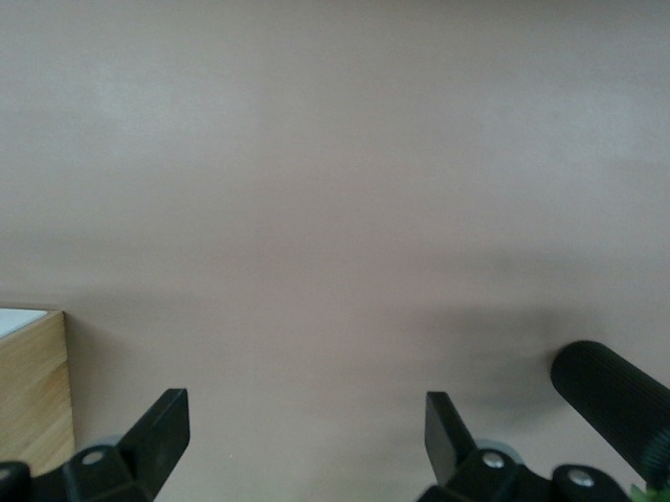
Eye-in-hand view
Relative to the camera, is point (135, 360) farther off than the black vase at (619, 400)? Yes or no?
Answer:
yes
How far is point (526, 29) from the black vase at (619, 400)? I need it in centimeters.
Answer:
roughly 45.9 cm
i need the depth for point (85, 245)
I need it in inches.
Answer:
21.4 in.
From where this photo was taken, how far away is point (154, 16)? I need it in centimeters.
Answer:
Maybe 48.6 cm.
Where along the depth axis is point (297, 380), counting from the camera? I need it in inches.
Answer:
It's about 23.3 in away.
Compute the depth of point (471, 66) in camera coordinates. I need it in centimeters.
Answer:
Point (471, 66) sits about 50.3 cm away.
